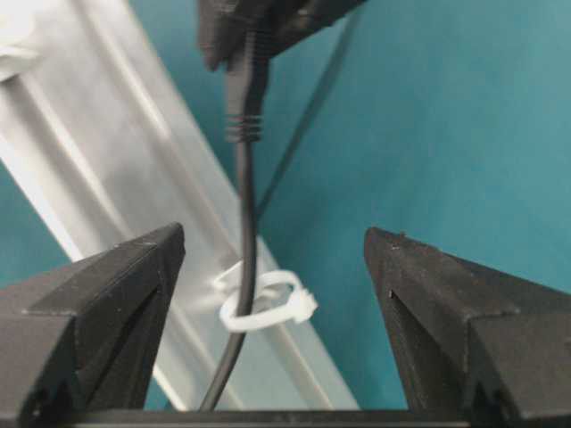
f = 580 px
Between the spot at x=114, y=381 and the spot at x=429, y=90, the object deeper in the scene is the spot at x=429, y=90.
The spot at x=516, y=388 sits 8 centimeters from the camera.
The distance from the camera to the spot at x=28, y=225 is 22 centimeters.
